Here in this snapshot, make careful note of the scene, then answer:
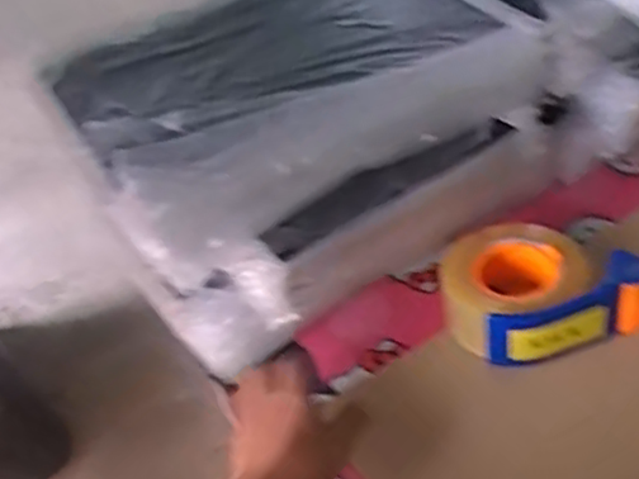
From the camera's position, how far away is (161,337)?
1.972 metres

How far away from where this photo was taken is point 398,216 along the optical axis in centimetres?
67.9

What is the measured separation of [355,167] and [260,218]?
92 millimetres

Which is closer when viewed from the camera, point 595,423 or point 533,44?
point 595,423

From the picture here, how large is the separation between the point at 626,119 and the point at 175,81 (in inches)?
16.95

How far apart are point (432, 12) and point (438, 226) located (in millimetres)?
210

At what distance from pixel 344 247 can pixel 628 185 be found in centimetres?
37.2

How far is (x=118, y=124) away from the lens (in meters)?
0.650

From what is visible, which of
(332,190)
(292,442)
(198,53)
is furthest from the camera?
(198,53)

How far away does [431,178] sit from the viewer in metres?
0.686

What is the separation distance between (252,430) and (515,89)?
38.3 centimetres

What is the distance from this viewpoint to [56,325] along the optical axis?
198.2cm

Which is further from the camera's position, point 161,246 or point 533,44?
point 533,44

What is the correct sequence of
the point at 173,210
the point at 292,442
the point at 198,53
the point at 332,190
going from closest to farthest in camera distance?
the point at 292,442
the point at 173,210
the point at 332,190
the point at 198,53

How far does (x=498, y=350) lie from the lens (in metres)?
0.651

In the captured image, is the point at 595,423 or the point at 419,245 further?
the point at 419,245

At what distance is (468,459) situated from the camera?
1.903ft

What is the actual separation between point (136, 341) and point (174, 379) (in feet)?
0.439

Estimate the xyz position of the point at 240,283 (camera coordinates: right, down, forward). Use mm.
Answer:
(-62, 34, 633)

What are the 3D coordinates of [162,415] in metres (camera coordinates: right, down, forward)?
(-0.373, 0.418, 1.922)

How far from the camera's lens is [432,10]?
0.771 meters

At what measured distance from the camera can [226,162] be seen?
625mm

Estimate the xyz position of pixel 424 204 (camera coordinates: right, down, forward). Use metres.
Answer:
(0.091, -0.030, 0.691)
